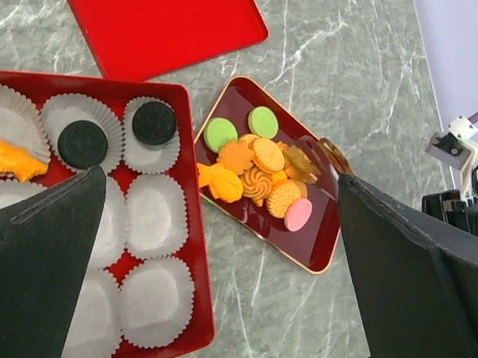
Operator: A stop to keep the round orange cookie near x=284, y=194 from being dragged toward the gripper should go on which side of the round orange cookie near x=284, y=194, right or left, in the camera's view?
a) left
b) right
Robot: a
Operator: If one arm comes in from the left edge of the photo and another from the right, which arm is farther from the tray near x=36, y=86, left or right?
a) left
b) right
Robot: b
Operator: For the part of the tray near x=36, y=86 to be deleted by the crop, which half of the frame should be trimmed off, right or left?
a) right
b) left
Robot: b
